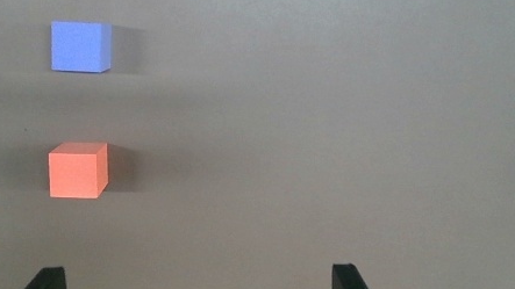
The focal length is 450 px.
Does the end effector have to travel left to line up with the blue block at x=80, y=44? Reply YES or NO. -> YES.
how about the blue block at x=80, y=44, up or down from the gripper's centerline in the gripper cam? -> Up.
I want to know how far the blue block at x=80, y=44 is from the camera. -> 552 mm.
